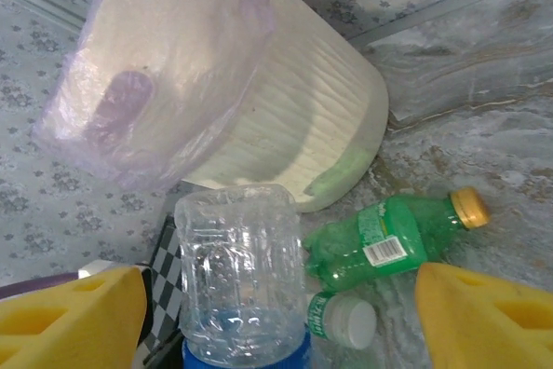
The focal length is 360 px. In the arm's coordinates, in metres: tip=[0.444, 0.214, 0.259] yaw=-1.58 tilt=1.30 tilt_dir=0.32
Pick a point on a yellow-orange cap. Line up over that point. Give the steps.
Yellow-orange cap: pixel (468, 205)
Where the gripper would land: below the image
Gap right in the image ≈ -0.016 m
Gap up in the image ≈ 0.106 m
Image right, in the arm's axes = (cos(yaw), sin(yaw)) = (cos(-1.58), sin(-1.58)) = (-0.009, -1.000)
Image up, in the arm's axes = (-sin(yaw), cos(yaw)) = (1.000, -0.009)
Move = gap right × image right + gap up × image up = -0.016 × (-0.009, -1.000) + 0.106 × (1.000, -0.009) = (0.106, 0.015) m
Target = tip + move = (0.444, 0.214) + (0.106, 0.015) = (0.550, 0.229) m
Distance to move = √(0.106² + 0.015²) = 0.107 m
Lined up before the move (within 0.02 m)? 0.107 ≥ 0.02, so no
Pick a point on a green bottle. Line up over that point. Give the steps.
Green bottle: pixel (400, 233)
Where the gripper would land: below the image
Gap right in the image ≈ -0.065 m
Gap up in the image ≈ 0.096 m
Image right, in the arm's axes = (cos(yaw), sin(yaw)) = (cos(-1.58), sin(-1.58)) = (-0.009, -1.000)
Image up, in the arm's axes = (-sin(yaw), cos(yaw)) = (1.000, -0.009)
Move = gap right × image right + gap up × image up = -0.065 × (-0.009, -1.000) + 0.096 × (1.000, -0.009) = (0.097, 0.064) m
Target = tip + move = (0.444, 0.214) + (0.097, 0.064) = (0.541, 0.278) m
Distance to move = √(0.097² + 0.064²) = 0.116 m
Lined up before the move (within 0.02 m)? 0.116 ≥ 0.02, so no
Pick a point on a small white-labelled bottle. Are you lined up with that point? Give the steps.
Small white-labelled bottle: pixel (341, 318)
Where the gripper would land: below the image
Gap right in the image ≈ -0.145 m
Gap up in the image ≈ 0.054 m
Image right, in the arm's axes = (cos(yaw), sin(yaw)) = (cos(-1.58), sin(-1.58)) = (-0.009, -1.000)
Image up, in the arm's axes = (-sin(yaw), cos(yaw)) = (1.000, -0.009)
Move = gap right × image right + gap up × image up = -0.145 × (-0.009, -1.000) + 0.054 × (1.000, -0.009) = (0.055, 0.145) m
Target = tip + move = (0.444, 0.214) + (0.055, 0.145) = (0.499, 0.359) m
Distance to move = √(0.055² + 0.145²) = 0.155 m
Lined up (within 0.02 m)? 0.155 ≥ 0.02, so no
